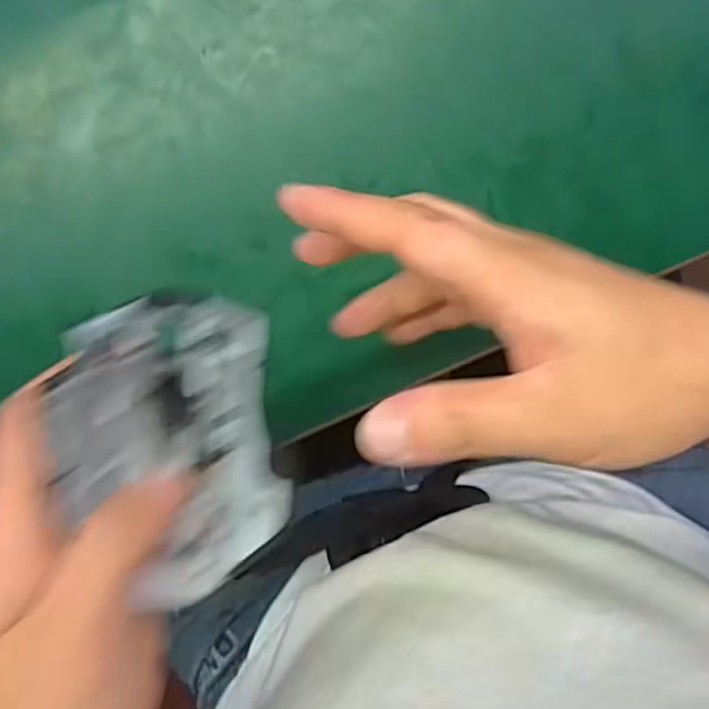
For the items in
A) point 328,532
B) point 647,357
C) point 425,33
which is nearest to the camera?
point 647,357

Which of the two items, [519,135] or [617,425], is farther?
[519,135]

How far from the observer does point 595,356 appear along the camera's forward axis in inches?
8.42

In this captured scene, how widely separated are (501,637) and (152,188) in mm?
279

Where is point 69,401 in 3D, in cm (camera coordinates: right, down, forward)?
(-8.9, 1.3, 22.8)

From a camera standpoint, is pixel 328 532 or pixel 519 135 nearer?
pixel 519 135

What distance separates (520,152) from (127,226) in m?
0.218

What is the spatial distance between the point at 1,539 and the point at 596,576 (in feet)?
0.793

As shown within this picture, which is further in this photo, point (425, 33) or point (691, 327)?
point (425, 33)

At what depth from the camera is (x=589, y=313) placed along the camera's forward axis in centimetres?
21.4

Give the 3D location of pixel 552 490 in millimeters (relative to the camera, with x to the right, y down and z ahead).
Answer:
(130, 85, 439)

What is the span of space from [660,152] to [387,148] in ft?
0.492

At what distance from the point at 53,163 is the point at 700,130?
0.350 meters

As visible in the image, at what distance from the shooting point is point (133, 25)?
34.8 centimetres

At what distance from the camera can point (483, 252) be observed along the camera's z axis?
22.7cm

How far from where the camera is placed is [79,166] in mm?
365

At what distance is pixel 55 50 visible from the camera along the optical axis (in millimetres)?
353

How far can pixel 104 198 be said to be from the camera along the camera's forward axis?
0.370 m

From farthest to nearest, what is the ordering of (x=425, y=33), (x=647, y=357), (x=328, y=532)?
(x=328, y=532) → (x=425, y=33) → (x=647, y=357)

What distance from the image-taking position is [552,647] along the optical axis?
0.931ft

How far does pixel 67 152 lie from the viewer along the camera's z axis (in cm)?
36.3

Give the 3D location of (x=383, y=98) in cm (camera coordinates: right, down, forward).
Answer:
(1.7, -13.9, 35.4)

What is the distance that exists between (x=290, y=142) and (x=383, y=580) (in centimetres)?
23.6
